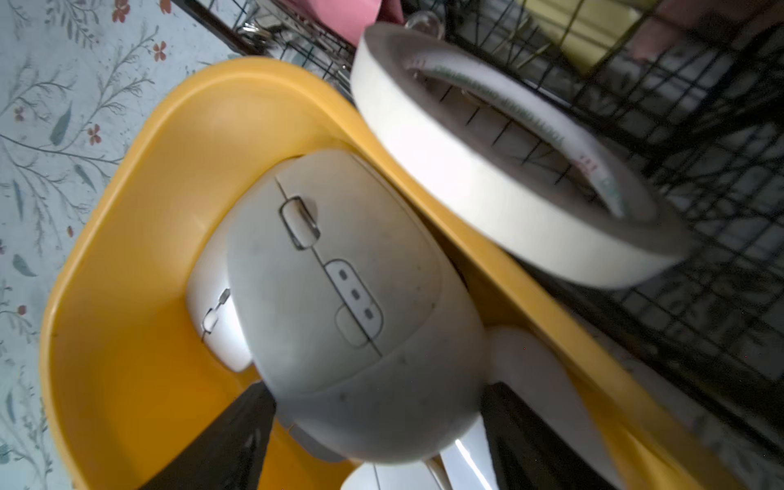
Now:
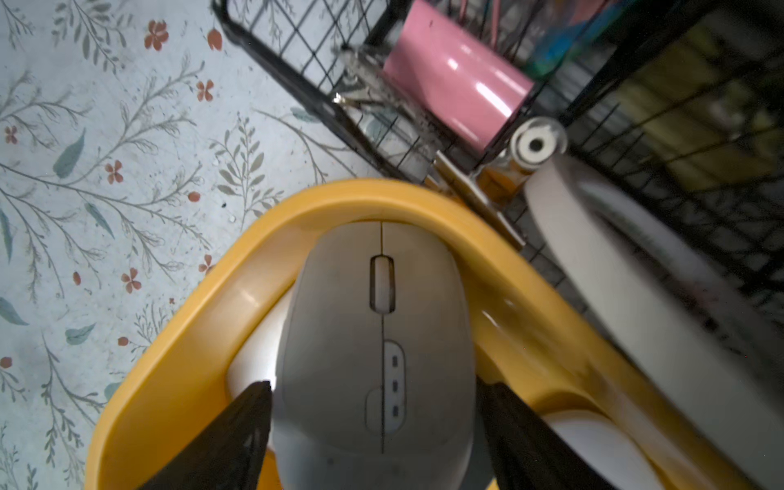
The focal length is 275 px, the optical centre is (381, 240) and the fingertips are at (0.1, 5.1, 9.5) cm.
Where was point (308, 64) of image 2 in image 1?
[238, 16]
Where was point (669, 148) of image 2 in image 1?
[554, 25]
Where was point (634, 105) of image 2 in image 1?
out of view
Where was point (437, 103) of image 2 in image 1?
[323, 11]
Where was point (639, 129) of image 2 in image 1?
[525, 10]
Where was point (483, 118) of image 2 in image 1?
[359, 15]
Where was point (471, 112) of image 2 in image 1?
[350, 13]
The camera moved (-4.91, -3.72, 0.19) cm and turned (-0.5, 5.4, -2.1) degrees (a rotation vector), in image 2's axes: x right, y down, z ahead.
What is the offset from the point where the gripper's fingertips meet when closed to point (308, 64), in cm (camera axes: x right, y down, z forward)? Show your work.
Same point in image 1: (238, 16)
Lens distortion: small
Corrected for the turn = (238, 16) rotated by (0.5, -5.4, 2.1) degrees = (211, -6)
Parallax in x = 211 - 308 = -97 px
Pixels from centre = 211 - 381 = -170 px
Depth = (focal length · move right - pixels from centre · move ahead) / parallax = (275 · (-4.91) - (-170) · 0.19) / (-97) = (-1350.25 - (-32.3)) / (-97) = -1317.95 / (-97) = 13.6 cm
Right of the camera ≈ -3.6 cm
Down from the camera ≈ -8.1 cm
From the fingertips = (right, down, depth) - fingertips = (-3.6, -8.1, 13.6) - (0.1, 5.1, 9.5) = (-3.7, -13.2, 4.1) cm
Between the fingers? no
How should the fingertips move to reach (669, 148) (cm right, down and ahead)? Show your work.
Same point in image 1: (554, 25)
Lens distortion: small
Corrected for the turn = (554, 25) rotated by (0.5, -5.4, 2.1) degrees = (528, 38)
Parallax in x = 528 - 669 = -141 px
Pixels from centre = 528 - 381 = 147 px
Depth = (focal length · move right - pixels from centre · move ahead) / parallax = (275 · (-4.91) - 147 · 0.19) / (-141) = (-1350.25 - 27.93) / (-141) = -1378.18 / (-141) = 9.8 cm
Right of the camera ≈ 10.3 cm
Down from the camera ≈ -3.1 cm
From the fingertips = (right, down, depth) - fingertips = (10.3, -3.1, 9.8) - (0.1, 5.1, 9.5) = (10.2, -8.2, 0.3) cm
Between the fingers? no
